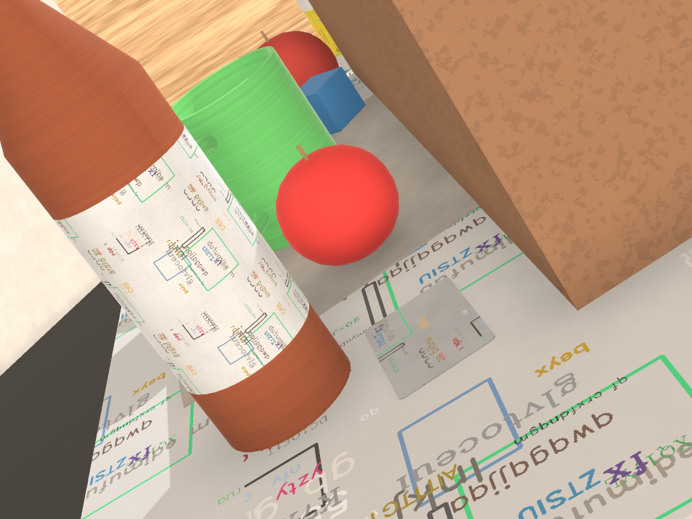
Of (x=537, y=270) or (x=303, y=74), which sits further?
(x=303, y=74)

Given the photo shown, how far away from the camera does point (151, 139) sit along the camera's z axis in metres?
0.522

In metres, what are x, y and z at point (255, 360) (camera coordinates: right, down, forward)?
(-0.043, 0.048, 0.556)

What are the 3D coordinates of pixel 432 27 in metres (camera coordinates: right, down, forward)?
(0.035, -0.093, 0.468)

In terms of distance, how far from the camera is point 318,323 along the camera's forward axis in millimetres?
587

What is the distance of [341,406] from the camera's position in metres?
0.570

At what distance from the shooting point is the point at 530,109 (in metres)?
0.486

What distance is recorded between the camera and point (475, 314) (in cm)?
56.9

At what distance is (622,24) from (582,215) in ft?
0.273

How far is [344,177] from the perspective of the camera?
0.665m

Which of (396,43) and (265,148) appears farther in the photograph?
(265,148)

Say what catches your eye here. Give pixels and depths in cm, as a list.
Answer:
- card (427, 337): 57.6 cm

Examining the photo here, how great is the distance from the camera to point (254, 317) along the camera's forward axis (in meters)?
0.552

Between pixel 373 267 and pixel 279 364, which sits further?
pixel 373 267

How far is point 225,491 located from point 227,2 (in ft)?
2.909

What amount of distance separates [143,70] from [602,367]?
0.808 feet

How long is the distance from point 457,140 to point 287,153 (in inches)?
8.96

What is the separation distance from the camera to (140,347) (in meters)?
0.796
